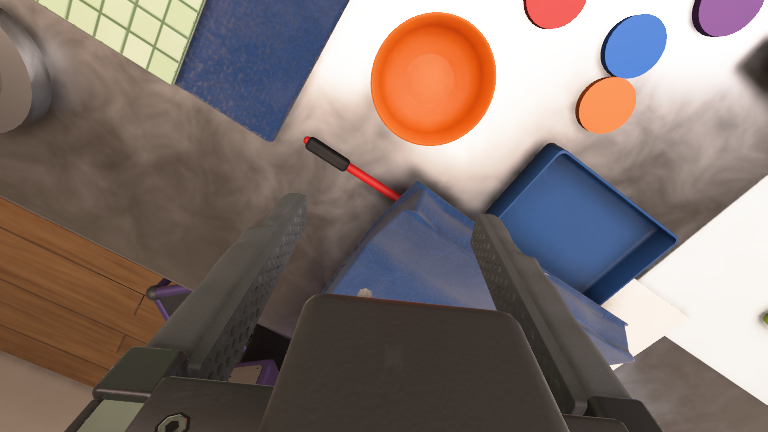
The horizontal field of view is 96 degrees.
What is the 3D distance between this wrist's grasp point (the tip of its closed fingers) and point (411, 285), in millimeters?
242

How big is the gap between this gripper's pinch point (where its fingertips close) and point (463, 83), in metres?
0.224

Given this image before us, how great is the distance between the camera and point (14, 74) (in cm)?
33.3

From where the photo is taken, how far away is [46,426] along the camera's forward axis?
1.554 meters

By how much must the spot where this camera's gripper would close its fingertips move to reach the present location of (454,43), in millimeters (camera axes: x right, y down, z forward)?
(62, -160, 149)

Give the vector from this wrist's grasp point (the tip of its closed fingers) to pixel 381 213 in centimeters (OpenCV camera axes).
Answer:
(-0.6, -0.5, 24.1)

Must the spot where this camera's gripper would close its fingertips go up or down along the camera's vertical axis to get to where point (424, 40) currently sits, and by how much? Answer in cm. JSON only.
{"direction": "up", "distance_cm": 16.3}

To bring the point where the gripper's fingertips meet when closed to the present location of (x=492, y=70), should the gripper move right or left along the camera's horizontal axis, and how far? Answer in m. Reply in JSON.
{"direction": "right", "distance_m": 0.090}

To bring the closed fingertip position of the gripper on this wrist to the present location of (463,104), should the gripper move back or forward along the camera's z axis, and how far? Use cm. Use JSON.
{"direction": "forward", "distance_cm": 17.1}

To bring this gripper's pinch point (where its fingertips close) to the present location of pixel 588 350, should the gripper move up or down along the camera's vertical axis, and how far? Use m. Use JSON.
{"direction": "down", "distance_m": 0.033}

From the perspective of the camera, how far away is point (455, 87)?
340 mm

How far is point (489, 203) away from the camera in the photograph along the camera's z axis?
0.400 m

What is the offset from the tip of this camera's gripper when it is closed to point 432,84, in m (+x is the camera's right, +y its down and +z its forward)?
(0.044, -0.131, 0.172)

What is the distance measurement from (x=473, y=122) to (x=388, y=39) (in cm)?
10.4

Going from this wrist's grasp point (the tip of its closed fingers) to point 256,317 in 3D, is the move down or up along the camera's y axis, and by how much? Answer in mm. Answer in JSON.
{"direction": "down", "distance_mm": 30}

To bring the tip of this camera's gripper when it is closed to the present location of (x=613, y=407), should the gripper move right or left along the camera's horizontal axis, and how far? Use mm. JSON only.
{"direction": "right", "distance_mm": 45}

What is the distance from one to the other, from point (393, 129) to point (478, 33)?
0.345 ft

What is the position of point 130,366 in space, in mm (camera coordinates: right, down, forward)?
(-50, 30, 68)

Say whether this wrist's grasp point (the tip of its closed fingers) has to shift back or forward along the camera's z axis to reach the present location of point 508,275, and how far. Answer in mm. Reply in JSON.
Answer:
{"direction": "back", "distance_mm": 49}

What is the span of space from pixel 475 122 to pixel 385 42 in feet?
0.346
